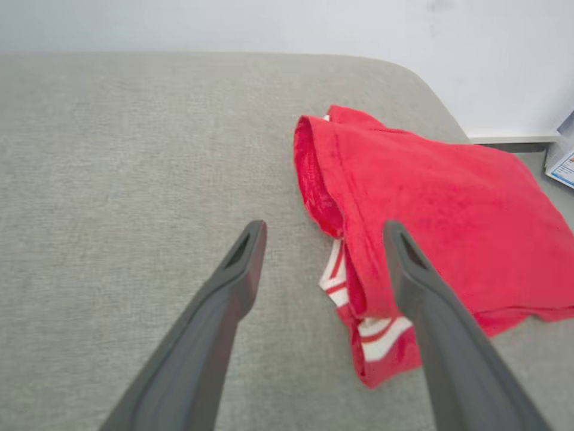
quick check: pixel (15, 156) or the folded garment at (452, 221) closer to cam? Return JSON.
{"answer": "folded garment at (452, 221)"}

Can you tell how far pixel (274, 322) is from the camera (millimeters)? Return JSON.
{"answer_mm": 169}

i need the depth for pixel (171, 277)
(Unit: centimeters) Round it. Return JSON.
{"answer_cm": 18}

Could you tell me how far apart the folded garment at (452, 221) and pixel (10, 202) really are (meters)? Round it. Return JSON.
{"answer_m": 0.28}

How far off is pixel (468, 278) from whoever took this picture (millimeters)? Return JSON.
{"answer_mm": 166}

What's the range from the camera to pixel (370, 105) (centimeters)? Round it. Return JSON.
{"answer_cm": 30}

